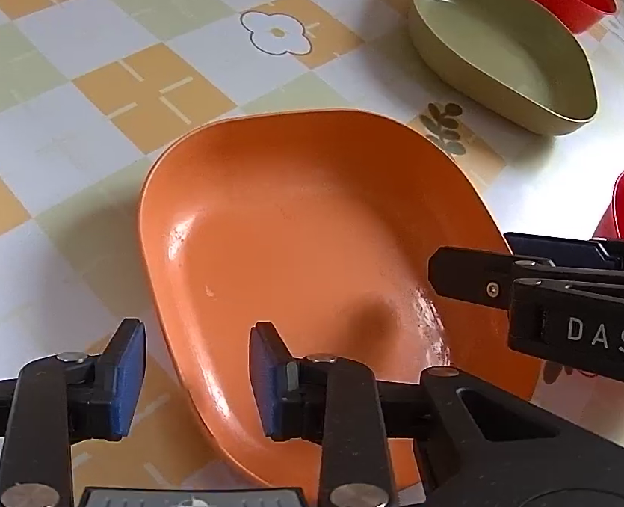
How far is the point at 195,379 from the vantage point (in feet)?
0.575

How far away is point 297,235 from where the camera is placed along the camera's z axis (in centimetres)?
21.5

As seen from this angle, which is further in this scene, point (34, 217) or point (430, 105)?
point (430, 105)

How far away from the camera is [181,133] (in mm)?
243

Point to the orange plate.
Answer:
[310, 264]

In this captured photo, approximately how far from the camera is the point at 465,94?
1.069 ft

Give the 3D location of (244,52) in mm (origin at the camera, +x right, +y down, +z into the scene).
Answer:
(-34, -108, 286)

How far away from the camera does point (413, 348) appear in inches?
8.46

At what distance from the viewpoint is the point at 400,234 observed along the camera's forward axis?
0.763 feet

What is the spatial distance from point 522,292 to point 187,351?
107mm

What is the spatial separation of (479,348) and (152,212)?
0.442 feet

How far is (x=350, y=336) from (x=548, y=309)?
0.079m

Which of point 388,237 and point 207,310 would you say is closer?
point 207,310

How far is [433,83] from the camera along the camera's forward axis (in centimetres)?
33.3

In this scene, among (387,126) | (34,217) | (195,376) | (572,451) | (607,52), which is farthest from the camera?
(607,52)

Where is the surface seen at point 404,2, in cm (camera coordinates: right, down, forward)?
(7.4, -17.8, 37.6)

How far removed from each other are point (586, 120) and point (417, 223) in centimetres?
17.5

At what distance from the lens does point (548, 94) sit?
1.238 ft
